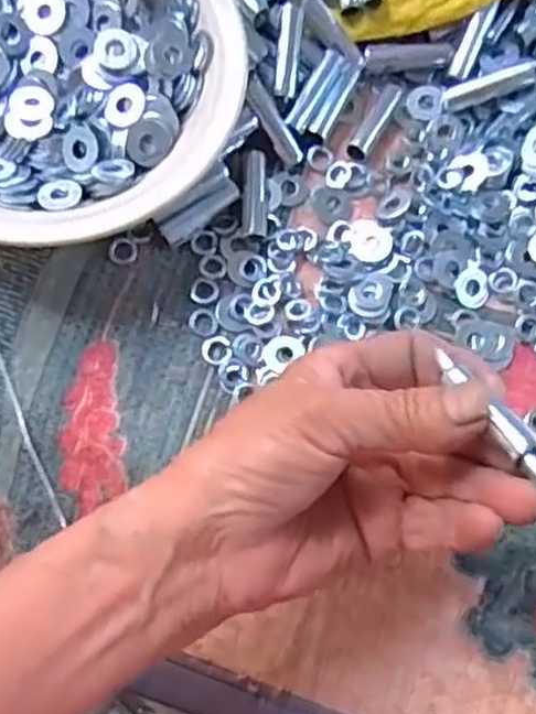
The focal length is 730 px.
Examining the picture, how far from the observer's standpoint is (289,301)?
34.6cm

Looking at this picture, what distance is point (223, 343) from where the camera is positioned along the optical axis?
0.342 metres

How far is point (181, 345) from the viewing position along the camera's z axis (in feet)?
1.115

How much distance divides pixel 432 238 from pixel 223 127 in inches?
4.38

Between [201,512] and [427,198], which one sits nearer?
[201,512]

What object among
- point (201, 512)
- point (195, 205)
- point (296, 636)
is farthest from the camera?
point (195, 205)

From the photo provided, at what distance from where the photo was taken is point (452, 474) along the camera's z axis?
0.834 ft

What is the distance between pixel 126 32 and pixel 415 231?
15.8cm

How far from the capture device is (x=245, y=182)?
358 mm

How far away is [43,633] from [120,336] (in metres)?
0.145

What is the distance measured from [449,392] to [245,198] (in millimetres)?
161

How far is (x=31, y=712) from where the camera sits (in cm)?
24.2

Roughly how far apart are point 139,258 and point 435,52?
182 millimetres

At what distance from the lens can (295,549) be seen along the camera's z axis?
243 millimetres

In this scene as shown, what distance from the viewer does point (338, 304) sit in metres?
0.348

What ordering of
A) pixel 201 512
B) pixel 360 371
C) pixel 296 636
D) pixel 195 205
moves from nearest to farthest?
1. pixel 201 512
2. pixel 360 371
3. pixel 296 636
4. pixel 195 205

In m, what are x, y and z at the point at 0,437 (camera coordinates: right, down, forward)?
(-0.119, 0.036, 0.321)

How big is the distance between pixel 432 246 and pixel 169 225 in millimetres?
125

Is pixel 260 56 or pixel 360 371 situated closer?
pixel 360 371

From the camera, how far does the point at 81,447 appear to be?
12.67 inches

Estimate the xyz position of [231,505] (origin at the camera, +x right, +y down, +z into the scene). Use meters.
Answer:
(-0.012, 0.047, 0.229)

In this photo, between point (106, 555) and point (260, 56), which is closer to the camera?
point (106, 555)

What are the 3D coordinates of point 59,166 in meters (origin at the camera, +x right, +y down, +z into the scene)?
(-0.094, -0.084, 0.337)
